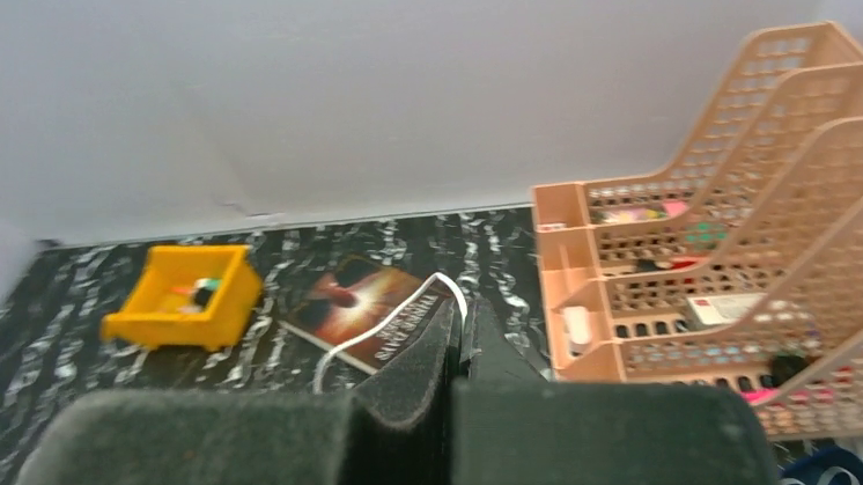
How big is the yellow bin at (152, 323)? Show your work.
Real size ≈ 17.4 cm
Edge pixels: (128, 298), (257, 298)
Size in pixels = 257 − 128 = 129 px
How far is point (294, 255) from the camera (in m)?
0.757
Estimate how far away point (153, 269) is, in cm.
70.5
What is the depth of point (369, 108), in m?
0.677
